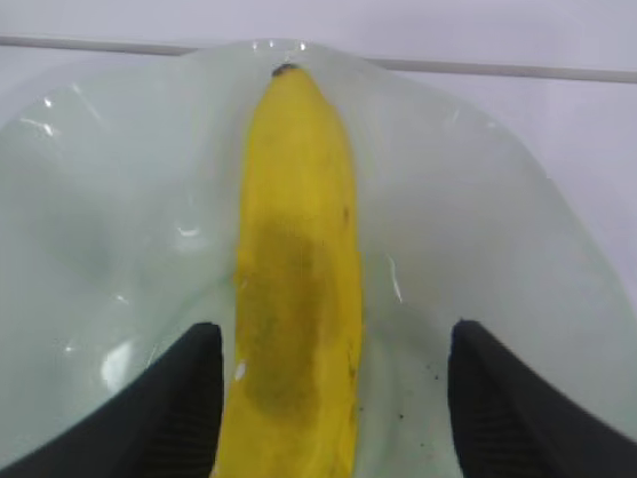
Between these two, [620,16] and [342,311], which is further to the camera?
[620,16]

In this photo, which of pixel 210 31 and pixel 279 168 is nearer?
pixel 279 168

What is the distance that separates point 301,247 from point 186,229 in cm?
5.7

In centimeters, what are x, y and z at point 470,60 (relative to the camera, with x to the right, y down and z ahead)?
(6.7, -7.9, 24.6)

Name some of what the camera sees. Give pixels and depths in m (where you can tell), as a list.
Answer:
- plate (500, 246)
- banana (299, 291): 0.159 m

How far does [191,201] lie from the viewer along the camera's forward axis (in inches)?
7.62

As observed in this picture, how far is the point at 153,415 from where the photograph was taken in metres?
0.084

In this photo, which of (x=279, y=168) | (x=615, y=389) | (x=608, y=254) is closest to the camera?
(x=279, y=168)

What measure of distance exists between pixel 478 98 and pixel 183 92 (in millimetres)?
132

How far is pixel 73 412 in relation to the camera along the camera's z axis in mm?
186

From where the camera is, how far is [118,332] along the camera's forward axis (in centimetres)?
19.5

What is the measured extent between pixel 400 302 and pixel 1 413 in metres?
0.132

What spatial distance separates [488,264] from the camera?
19.5cm

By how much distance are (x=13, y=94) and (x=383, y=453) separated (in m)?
0.189

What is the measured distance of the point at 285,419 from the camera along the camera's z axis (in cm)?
15.9

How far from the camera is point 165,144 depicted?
0.582 ft

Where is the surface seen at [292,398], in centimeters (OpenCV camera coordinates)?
(-0.7, 4.4, 15.9)

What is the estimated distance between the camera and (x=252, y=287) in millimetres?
167
